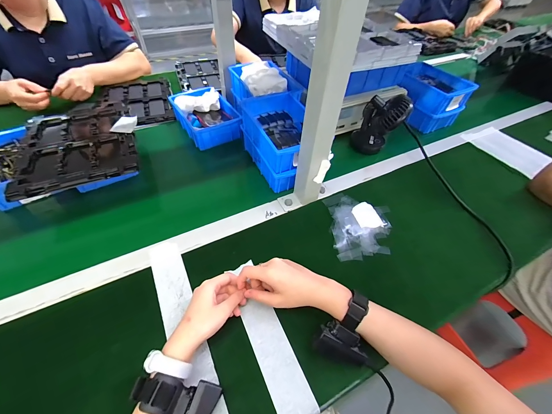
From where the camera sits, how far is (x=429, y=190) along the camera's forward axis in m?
0.62

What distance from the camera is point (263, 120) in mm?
589

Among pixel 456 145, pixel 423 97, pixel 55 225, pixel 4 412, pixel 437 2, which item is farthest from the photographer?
pixel 437 2

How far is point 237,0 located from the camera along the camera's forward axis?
1.06m

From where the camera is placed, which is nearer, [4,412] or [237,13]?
[4,412]

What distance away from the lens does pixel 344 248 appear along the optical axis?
0.49 m

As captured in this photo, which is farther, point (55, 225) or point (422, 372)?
point (55, 225)

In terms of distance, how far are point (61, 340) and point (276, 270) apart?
31.2 centimetres

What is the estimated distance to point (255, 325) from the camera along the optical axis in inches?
15.49

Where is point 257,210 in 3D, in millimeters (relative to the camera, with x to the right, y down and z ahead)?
(-41, 7, 543)

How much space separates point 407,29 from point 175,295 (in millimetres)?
1819

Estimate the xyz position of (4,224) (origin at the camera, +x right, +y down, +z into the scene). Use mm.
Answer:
(-572, 37, 527)

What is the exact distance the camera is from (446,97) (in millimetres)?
678

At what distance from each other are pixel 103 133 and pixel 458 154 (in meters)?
1.24

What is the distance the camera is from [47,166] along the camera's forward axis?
50.2 centimetres

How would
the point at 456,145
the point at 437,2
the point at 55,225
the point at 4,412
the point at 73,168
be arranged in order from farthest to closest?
the point at 437,2 > the point at 456,145 > the point at 55,225 > the point at 73,168 > the point at 4,412

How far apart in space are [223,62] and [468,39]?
1.57 m

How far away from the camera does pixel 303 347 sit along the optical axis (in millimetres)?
369

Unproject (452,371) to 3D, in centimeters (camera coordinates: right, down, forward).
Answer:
(23.1, 21.6, 33.6)

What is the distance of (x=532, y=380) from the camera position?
954 mm

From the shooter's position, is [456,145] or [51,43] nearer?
[51,43]

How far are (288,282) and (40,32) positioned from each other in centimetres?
106.9

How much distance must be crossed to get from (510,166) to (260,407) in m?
1.10
